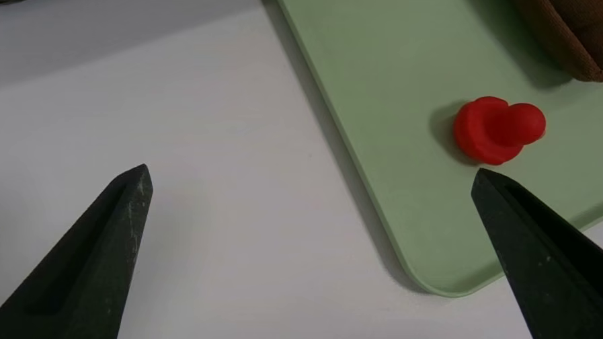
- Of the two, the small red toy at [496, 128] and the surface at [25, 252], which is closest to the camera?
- The surface at [25, 252].
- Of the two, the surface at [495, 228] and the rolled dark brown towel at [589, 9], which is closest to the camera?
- The surface at [495, 228].
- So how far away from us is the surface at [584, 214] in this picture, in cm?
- About 31.3 cm.
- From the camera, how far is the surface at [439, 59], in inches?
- About 12.5 in.
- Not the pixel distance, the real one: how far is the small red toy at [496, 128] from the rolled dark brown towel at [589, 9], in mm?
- About 99 mm.
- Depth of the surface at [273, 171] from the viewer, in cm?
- About 27.0 cm.
